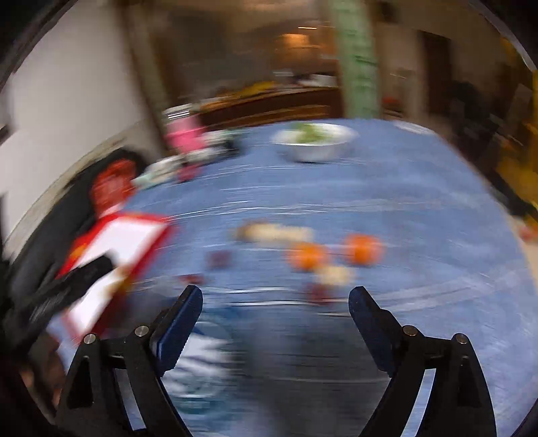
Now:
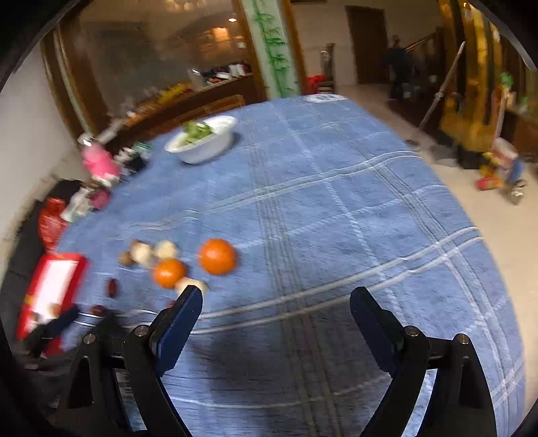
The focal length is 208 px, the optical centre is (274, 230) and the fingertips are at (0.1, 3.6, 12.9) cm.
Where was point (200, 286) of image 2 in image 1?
[343, 275]
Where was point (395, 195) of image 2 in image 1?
[484, 228]
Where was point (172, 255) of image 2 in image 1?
[307, 241]
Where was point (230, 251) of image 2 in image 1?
[376, 247]
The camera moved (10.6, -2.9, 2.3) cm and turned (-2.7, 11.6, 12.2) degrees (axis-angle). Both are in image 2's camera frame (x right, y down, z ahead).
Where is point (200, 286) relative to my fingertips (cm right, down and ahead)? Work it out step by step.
Same point in image 1: (343, 275)
Lens distortion: too large to triangulate
Depth by eye ~ 17.6 cm
Right of the camera ~ -6.8 cm
Down from the camera ~ 5.1 cm
From the fingertips = (right, down, depth) - fingertips = (-6.8, 5.1, 17.6) - (0.1, 3.6, 12.9) = (-6.9, 1.5, 4.7) cm
If I closed now, would that point be between the fingertips? no
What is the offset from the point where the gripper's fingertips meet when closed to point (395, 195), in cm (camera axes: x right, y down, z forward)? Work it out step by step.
Same point in image 1: (484, 228)
Lens distortion: too large to triangulate
Depth by eye ~ 20.8 cm
Right of the camera ~ 13.9 cm
Down from the camera ~ -4.1 cm
From the fingertips = (right, down, depth) - fingertips = (13.9, -4.1, 20.8) - (0.1, 3.6, 12.9) = (13.8, -7.7, 7.9) cm
If I closed now, would that point be between the fingertips? no
